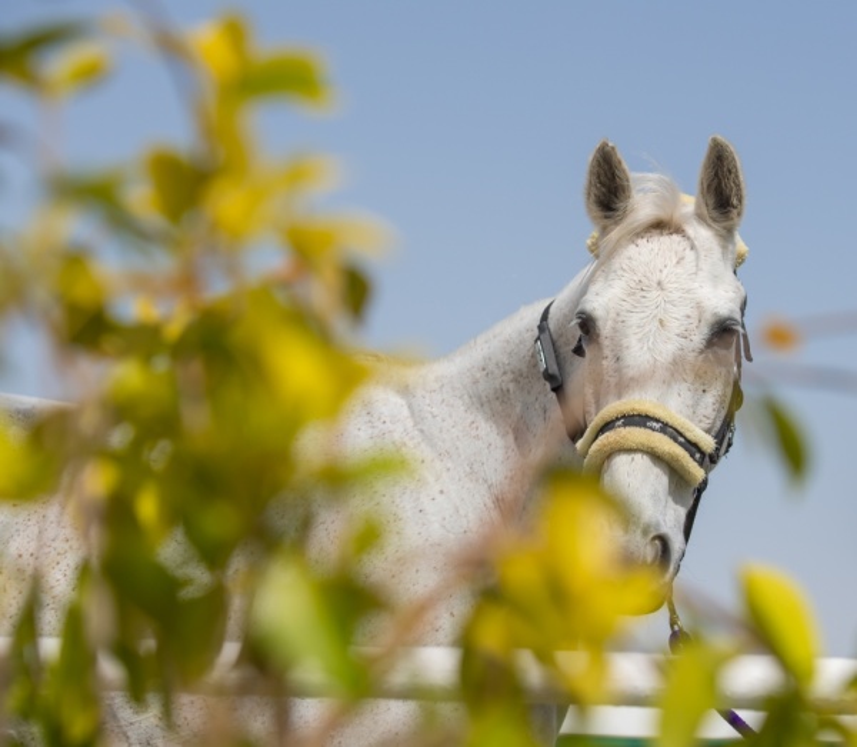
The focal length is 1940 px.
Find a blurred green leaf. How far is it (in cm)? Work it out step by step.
Pixel: (312, 623)
Edge pixels: (270, 566), (364, 693)
Apparent span = sqrt((364 - 270)^2 + (693 - 566)^2) = 158 px
Real span: about 4.7 cm
Depth = focal length * real span / apparent span = 1940 * 4.7 / 158 = 57.7 cm
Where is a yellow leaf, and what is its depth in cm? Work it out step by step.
Pixel: (782, 619)
Edge pixels: (754, 566), (812, 677)
Apparent span = sqrt((812 - 754)^2 + (677 - 566)^2) = 125 px
Real span: about 3.9 cm
Depth = focal length * real span / apparent span = 1940 * 3.9 / 125 = 60.5 cm
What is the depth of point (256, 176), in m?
0.587
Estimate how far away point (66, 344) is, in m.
0.601
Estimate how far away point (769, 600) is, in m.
0.598
